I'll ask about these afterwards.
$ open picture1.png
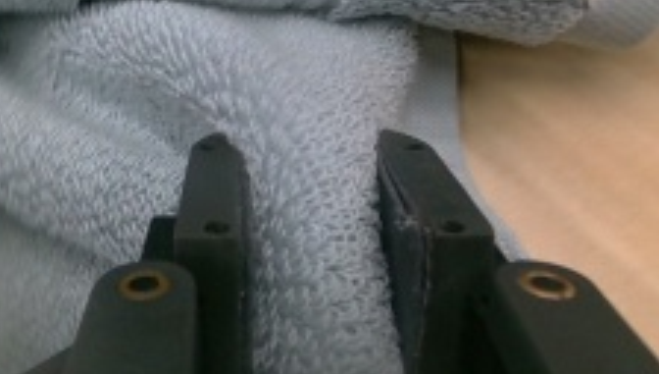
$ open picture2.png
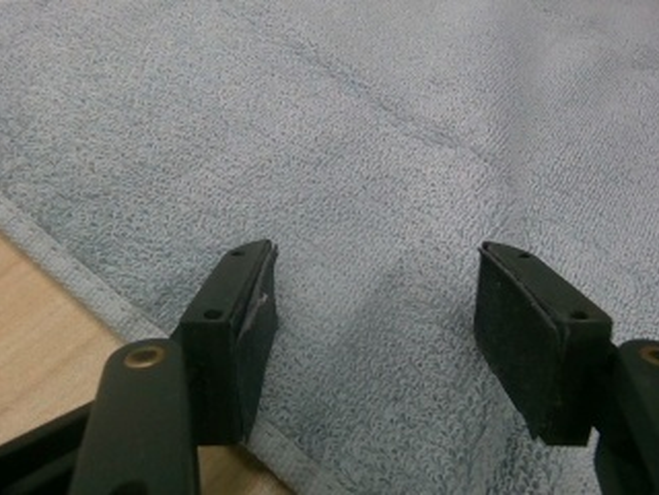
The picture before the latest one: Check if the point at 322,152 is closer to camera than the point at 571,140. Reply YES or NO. YES
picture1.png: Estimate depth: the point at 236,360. 7.5 cm
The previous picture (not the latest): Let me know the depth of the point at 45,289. 9.6 cm
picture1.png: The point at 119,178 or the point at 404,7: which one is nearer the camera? the point at 119,178
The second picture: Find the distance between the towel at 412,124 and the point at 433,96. 2.0 cm
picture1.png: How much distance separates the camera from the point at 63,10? 11.5 cm
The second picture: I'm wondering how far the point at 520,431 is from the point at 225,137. 11.4 cm
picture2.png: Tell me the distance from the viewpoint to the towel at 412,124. 16.0 cm
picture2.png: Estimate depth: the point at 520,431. 9.0 cm
